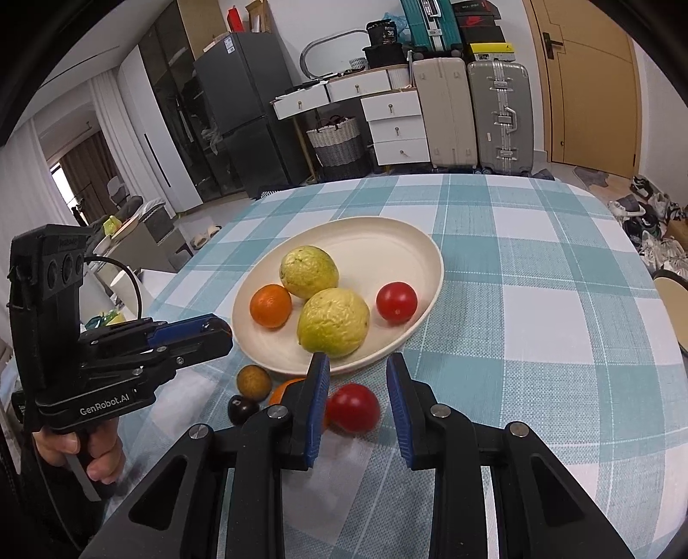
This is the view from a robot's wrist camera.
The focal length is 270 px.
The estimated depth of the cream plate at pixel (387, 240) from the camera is 27.4 centimeters.
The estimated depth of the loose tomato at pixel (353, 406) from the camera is 13.5 centimeters.
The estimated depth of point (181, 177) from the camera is 228.1 centimeters.
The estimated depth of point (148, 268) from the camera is 94.1 centimeters.
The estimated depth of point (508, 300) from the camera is 19.1 centimeters.
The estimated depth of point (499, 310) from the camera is 18.7 centimeters.
